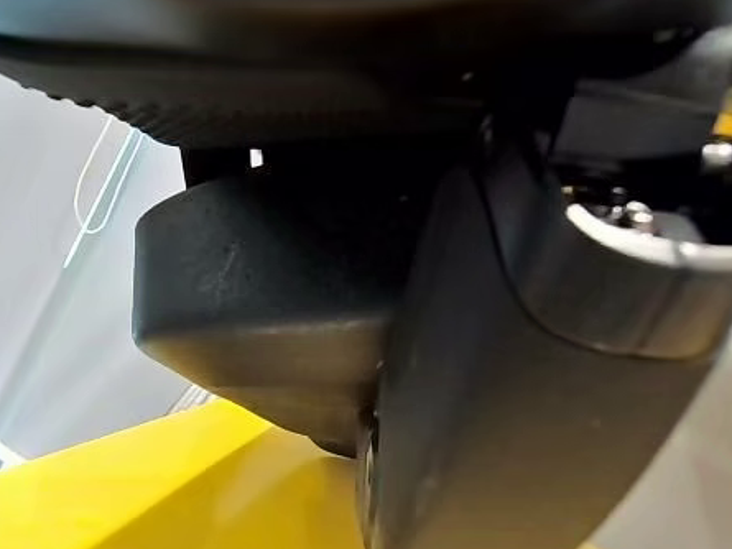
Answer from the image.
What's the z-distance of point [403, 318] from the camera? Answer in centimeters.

6.9

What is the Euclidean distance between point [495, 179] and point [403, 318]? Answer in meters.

0.024

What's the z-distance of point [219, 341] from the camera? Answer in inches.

3.3

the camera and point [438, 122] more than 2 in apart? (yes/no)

Yes.

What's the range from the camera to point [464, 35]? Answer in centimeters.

4.8

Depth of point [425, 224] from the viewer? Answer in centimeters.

7.0

